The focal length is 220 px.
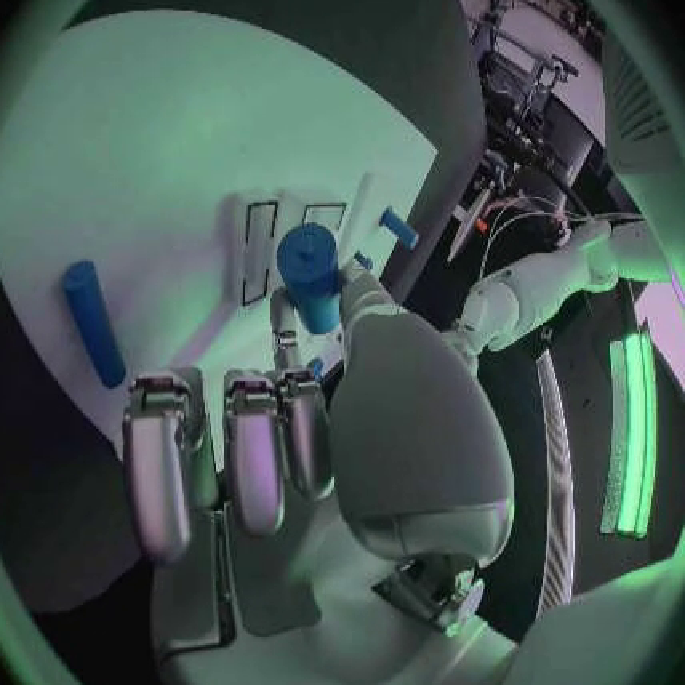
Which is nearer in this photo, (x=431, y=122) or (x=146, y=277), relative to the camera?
(x=146, y=277)

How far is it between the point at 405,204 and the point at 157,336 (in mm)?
298

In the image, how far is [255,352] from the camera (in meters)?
0.190

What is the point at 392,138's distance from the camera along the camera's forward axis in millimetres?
163

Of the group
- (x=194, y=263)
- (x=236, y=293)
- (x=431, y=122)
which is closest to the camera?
(x=194, y=263)

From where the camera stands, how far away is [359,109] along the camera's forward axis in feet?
0.385

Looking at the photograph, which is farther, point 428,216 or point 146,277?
point 428,216

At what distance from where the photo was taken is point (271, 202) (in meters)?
0.102

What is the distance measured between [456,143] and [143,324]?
0.458 meters

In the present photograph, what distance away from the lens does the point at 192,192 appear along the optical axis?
75 millimetres

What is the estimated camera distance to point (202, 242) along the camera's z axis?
0.094 meters

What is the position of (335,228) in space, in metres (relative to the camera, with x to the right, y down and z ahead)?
(-0.005, -0.069, 0.153)

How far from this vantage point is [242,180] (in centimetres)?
9.2

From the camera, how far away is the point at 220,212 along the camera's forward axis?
0.304ft

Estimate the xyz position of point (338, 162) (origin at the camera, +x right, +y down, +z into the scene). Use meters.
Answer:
(-0.002, -0.105, 0.136)

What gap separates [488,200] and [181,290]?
181.3cm

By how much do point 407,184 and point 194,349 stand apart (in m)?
0.268

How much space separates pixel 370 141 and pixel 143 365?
0.207 m

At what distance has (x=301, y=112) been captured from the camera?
9.2cm

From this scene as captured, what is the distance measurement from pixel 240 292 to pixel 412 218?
30.6cm

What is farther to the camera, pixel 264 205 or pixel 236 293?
pixel 236 293

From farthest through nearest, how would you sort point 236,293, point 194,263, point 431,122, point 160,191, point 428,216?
1. point 428,216
2. point 431,122
3. point 236,293
4. point 194,263
5. point 160,191

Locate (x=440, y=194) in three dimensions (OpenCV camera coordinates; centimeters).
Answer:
(20.6, -24.7, 38.4)
